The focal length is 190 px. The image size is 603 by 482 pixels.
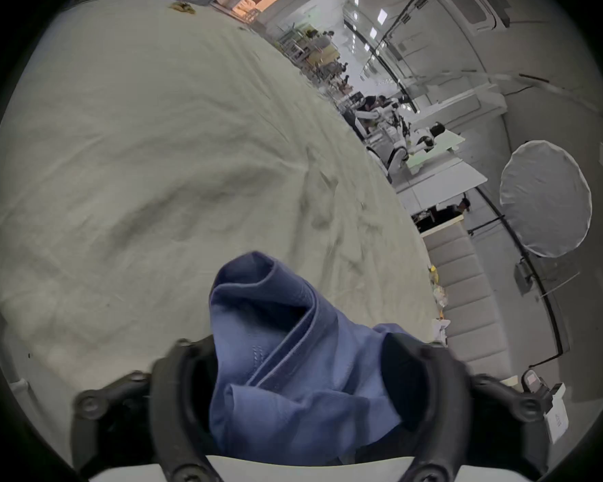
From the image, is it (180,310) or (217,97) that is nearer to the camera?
(180,310)

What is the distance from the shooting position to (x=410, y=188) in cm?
326.6

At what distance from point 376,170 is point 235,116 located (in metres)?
0.815

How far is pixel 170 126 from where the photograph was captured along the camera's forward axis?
11.4 centimetres

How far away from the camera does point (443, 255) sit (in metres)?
1.071

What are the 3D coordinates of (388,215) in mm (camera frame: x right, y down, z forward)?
(272, -80, 567)

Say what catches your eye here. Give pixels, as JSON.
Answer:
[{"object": "blue short-sleeved cotton shirt", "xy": [288, 367]}]

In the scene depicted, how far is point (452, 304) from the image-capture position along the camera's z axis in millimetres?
843

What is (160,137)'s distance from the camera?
0.105 meters

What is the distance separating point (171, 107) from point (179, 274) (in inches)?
5.77

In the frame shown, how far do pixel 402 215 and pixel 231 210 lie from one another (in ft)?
3.113

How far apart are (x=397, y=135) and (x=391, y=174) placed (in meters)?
0.669

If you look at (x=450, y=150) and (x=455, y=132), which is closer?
(x=450, y=150)

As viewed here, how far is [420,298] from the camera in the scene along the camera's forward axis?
20.95 inches

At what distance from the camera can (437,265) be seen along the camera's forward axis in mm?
1071

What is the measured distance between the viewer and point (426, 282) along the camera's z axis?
741 millimetres

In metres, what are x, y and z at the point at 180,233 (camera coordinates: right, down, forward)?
(-0.070, -0.005, 0.099)
